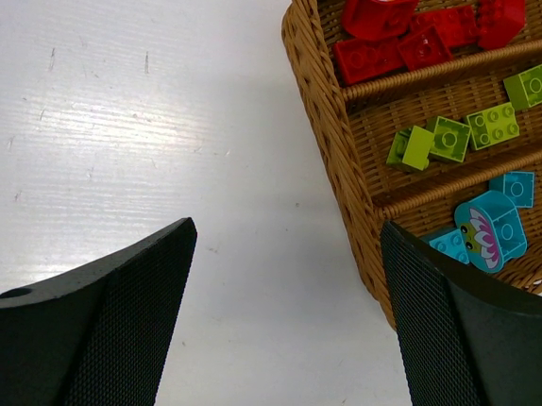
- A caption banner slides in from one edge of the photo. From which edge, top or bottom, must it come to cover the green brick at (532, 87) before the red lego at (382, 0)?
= bottom
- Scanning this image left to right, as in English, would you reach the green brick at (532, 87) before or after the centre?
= after
